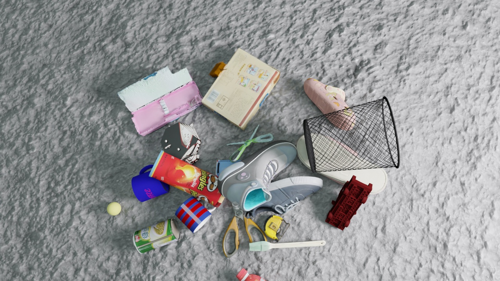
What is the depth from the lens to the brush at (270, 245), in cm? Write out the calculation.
Edge pixels: (249, 246), (324, 245)
Actual size across the view ≈ 21.2 cm
Size in pixels = √((324 − 249)² + (246 − 245)²) = 75 px
Focal length ≈ 360 px
Depth = focal length × actual size / size in pixels = 360 × 21.2 / 75 = 101.8 cm
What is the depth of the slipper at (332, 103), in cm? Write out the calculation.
Edge pixels: (308, 78), (353, 127)
Actual size across the view ≈ 19.5 cm
Size in pixels = √((353 − 308)² + (127 − 78)²) = 67 px
Depth = focal length × actual size / size in pixels = 360 × 19.5 / 67 = 104.8 cm
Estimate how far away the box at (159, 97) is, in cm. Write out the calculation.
Edge pixels: (131, 118), (196, 84)
Actual size across the view ≈ 22.9 cm
Size in pixels = √((196 − 131)² + (118 − 84)²) = 73 px
Depth = focal length × actual size / size in pixels = 360 × 22.9 / 73 = 112.9 cm
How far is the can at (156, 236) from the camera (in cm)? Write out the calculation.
Edge pixels: (133, 244), (177, 228)
Actual size across the view ≈ 13.6 cm
Size in pixels = √((177 − 133)² + (244 − 228)²) = 47 px
Depth = focal length × actual size / size in pixels = 360 × 13.6 / 47 = 104.2 cm
